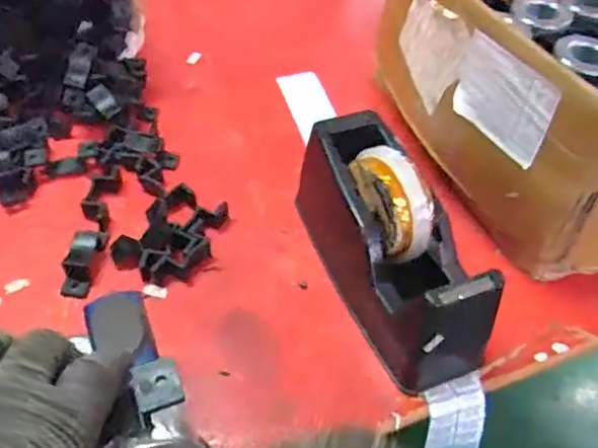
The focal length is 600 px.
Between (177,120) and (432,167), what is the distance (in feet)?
0.83

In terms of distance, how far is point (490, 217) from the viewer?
0.50 metres

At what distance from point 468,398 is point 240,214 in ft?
0.79

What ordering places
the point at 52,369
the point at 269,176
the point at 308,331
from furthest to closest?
the point at 269,176, the point at 308,331, the point at 52,369

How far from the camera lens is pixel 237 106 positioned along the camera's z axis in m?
0.63

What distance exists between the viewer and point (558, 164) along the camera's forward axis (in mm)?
416

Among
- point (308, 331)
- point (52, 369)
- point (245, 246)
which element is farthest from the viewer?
point (245, 246)

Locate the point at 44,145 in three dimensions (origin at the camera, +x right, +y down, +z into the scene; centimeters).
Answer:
(-23.6, -7.3, 55.8)

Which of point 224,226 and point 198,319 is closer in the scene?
point 198,319

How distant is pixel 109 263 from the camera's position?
1.579 feet

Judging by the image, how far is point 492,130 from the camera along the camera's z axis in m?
0.46

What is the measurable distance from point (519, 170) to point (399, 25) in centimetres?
19.3

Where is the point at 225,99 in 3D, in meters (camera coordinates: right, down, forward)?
(-0.077, -0.130, 0.634)

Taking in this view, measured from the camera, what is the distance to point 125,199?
0.54 metres

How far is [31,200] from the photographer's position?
536 millimetres

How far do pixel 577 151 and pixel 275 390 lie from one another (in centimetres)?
26.0

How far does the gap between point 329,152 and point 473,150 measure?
124 millimetres

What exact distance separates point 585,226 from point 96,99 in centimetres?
43.5

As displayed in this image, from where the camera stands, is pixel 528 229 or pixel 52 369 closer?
pixel 52 369

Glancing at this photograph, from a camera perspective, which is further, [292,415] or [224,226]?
[224,226]

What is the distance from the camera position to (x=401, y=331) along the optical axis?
42.3cm

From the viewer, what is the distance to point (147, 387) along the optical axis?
0.24 m

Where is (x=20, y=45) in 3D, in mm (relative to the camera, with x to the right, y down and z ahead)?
(-261, -168, 567)
